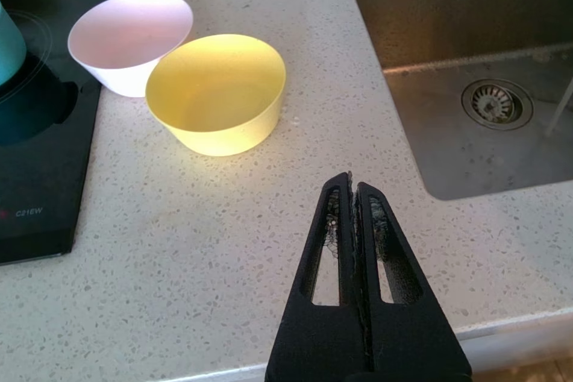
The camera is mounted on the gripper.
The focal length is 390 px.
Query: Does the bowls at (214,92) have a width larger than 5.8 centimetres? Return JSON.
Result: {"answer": true}
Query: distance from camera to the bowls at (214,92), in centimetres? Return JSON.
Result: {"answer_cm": 38.6}
